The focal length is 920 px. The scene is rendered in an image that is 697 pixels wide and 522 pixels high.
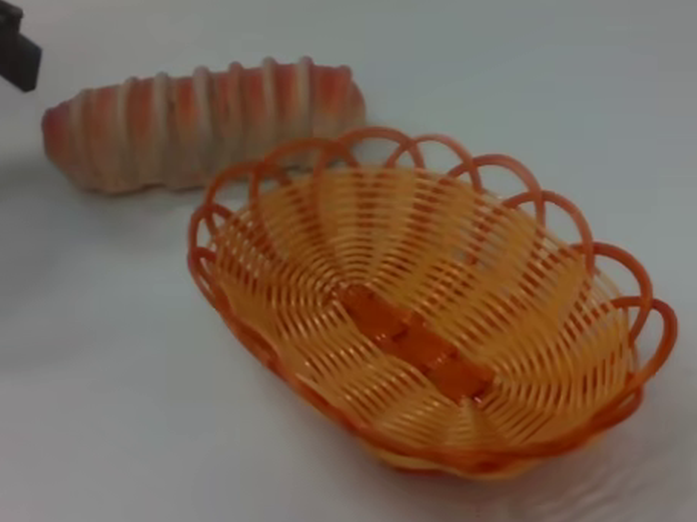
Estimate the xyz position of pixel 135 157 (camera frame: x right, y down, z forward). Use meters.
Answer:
(-0.095, -0.046, 0.417)

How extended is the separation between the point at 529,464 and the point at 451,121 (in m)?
0.253

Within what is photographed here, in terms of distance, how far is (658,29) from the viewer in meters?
0.531

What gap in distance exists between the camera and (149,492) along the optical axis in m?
0.295

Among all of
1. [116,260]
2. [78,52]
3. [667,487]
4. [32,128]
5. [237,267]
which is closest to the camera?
[667,487]

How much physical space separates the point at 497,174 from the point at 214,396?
17.4 centimetres

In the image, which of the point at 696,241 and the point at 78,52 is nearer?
the point at 696,241

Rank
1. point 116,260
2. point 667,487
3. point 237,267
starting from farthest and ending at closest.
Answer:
point 116,260 → point 237,267 → point 667,487

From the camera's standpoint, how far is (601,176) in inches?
16.42

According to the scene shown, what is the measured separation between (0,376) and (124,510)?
0.086 m

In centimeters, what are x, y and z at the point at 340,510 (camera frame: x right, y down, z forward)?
(-0.3, 7.7, 28.4)

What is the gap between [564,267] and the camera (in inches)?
12.52

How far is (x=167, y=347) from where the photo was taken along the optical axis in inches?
13.71

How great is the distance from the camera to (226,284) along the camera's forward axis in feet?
1.061

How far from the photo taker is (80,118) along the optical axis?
41.6 centimetres

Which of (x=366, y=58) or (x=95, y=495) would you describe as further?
(x=366, y=58)

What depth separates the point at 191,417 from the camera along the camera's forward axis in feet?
1.048

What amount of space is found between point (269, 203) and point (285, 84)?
9.2 centimetres

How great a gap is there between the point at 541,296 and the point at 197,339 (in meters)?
0.129

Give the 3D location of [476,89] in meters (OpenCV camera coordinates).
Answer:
(0.067, -0.091, 0.491)

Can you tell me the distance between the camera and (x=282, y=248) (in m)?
0.356

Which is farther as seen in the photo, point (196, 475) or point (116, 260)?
point (116, 260)

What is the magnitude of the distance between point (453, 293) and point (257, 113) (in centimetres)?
13.8
